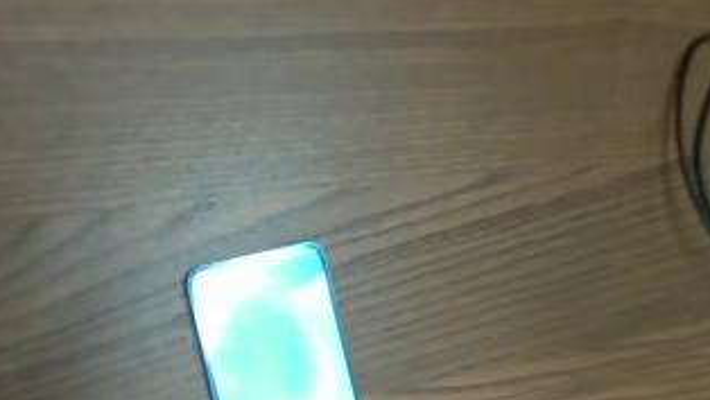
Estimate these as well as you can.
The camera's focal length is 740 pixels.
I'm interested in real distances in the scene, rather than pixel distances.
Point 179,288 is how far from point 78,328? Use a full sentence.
Measured in 3D, the distance from point 78,328 to point 179,288 is 5.3 cm.
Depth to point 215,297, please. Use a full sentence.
Point 215,297 is at a depth of 38.7 cm.
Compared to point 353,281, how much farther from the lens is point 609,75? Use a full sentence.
Point 609,75 is farther from the camera than point 353,281 by 8.5 cm.
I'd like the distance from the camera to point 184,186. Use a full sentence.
The camera sees point 184,186 at a depth of 39.7 cm.
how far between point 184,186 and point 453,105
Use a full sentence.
The estimated distance from point 453,105 to point 184,186 is 17.3 cm.
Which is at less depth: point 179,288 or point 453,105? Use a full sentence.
Depth-wise, of point 179,288 and point 453,105, the nearer is point 179,288.
